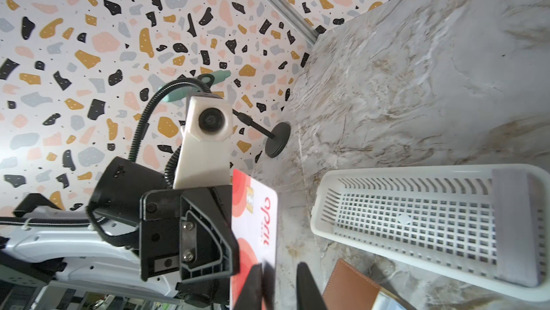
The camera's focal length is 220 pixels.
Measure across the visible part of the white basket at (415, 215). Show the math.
Physical span ≈ 10.8 cm
Edge pixels: (432, 271), (464, 165)
Apparent span = √((464 - 432)² + (271 - 165)²) = 111 px
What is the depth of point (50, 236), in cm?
29.1
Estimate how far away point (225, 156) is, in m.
0.21
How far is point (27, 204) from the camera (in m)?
0.33
